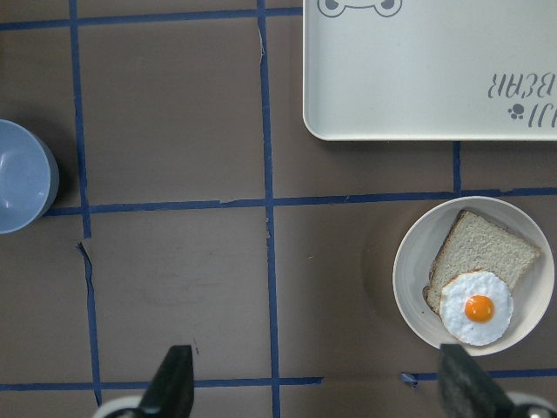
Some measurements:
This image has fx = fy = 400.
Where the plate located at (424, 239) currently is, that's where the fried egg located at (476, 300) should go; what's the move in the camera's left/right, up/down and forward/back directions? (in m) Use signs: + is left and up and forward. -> (0.053, 0.071, 0.027)
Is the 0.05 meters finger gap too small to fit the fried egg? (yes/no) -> Yes.
